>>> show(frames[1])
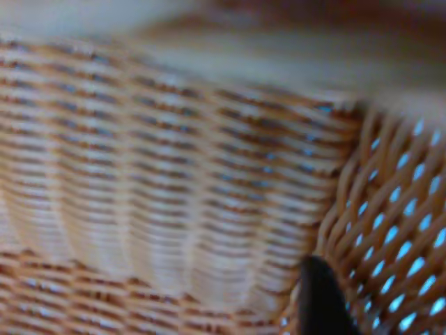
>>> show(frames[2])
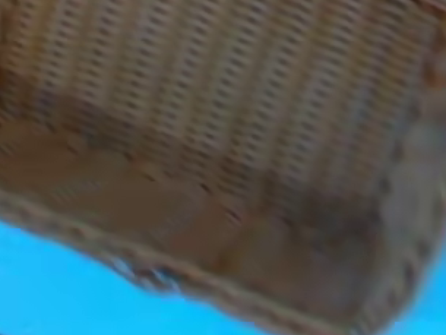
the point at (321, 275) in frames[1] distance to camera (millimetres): 111
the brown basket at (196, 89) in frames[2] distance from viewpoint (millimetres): 522
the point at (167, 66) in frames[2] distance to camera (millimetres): 525
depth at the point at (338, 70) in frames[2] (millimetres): 502
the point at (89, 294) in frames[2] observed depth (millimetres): 564
